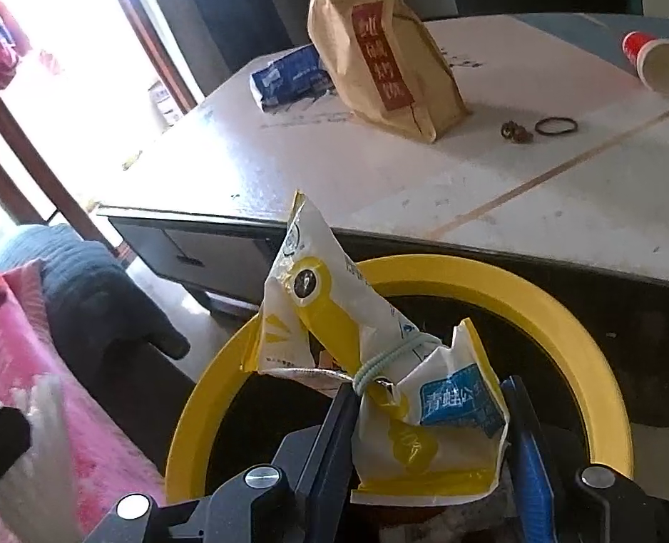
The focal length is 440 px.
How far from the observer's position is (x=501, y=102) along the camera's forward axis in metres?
0.534

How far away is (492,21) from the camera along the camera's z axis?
78.1 cm

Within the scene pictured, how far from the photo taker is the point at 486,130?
503 mm

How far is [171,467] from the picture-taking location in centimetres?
25.4

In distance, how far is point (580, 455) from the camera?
7.5cm

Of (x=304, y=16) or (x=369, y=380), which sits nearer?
(x=369, y=380)

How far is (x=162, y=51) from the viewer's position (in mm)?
1645

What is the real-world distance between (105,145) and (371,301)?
2.894 m

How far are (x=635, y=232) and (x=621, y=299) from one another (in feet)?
0.203

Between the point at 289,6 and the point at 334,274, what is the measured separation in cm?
208.0

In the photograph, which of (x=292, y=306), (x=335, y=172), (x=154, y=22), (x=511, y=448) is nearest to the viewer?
(x=511, y=448)

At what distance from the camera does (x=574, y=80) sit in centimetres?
51.2

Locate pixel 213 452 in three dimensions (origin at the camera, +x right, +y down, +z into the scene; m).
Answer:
(-0.086, 0.119, 0.272)

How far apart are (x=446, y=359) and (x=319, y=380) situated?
44 mm

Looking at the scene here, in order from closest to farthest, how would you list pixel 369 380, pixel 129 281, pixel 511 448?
pixel 511 448
pixel 369 380
pixel 129 281

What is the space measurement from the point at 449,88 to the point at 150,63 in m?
1.715

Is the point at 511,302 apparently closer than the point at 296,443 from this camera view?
No

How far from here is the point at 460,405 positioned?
0.097 meters

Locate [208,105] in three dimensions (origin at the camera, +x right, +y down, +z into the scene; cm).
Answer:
(-36.0, -45.0, 111.6)

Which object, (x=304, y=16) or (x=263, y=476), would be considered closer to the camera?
(x=263, y=476)

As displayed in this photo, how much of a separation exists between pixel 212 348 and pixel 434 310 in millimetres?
927

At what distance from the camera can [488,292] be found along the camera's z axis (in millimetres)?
247

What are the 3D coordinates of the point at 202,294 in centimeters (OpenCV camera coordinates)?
(-37.2, 6.0, 119.0)
